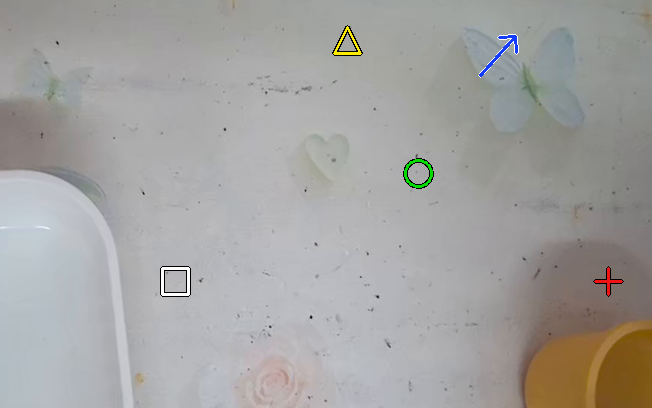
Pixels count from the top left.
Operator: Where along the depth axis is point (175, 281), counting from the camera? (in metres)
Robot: 0.318
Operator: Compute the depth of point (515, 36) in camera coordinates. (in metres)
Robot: 0.472
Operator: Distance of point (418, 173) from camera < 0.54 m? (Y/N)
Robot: Y
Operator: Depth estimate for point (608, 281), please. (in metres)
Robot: 0.456
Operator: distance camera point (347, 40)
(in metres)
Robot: 0.408
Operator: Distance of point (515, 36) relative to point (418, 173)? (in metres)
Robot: 0.150
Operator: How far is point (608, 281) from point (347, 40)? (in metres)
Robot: 0.269
